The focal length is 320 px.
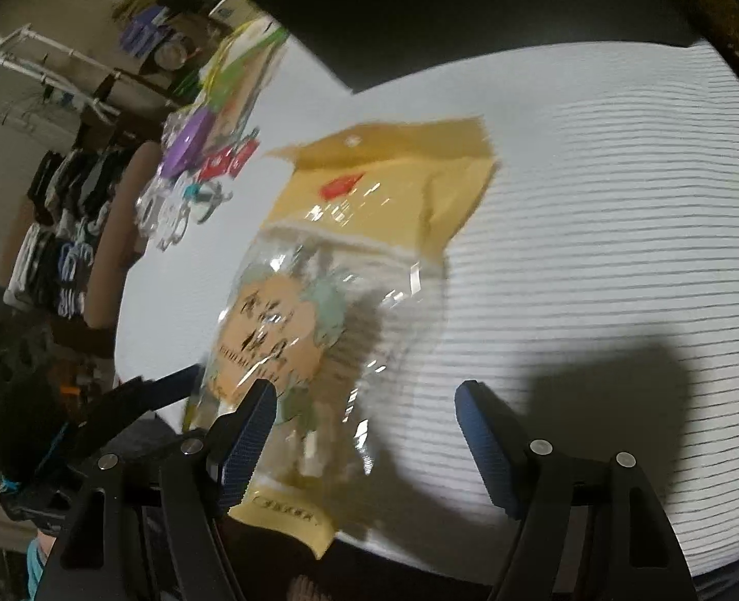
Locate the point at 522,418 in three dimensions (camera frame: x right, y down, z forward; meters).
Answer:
(0.066, 0.051, 0.118)

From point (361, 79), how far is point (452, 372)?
0.21 m

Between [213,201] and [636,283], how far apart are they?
14.59 inches

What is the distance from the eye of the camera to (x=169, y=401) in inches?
7.89

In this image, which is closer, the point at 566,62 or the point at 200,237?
the point at 566,62

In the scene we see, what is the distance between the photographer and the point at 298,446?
0.504ft

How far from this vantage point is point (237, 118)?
0.34m

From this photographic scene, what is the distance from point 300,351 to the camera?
161 mm

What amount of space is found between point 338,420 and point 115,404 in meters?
0.18

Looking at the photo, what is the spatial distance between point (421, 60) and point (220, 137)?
30.8 cm

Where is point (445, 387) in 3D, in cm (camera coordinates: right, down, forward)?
(3.5, 4.0, 14.0)

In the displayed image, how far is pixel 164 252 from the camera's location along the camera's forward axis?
387 mm

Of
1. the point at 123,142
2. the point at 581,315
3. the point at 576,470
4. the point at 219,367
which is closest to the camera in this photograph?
the point at 576,470

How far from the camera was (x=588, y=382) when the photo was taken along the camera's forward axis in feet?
0.35

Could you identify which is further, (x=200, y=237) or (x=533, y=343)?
(x=200, y=237)

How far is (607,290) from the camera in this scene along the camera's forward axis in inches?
4.27

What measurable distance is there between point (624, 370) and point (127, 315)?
2.137ft

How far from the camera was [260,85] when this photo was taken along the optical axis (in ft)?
1.16

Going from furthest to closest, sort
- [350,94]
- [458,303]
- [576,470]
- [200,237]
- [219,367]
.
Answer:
[200,237] → [350,94] → [219,367] → [458,303] → [576,470]

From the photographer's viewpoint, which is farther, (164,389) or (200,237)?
(200,237)

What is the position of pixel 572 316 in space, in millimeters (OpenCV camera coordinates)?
(87, 7, 116)

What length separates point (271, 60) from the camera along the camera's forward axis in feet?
1.21

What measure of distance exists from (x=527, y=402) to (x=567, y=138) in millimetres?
136
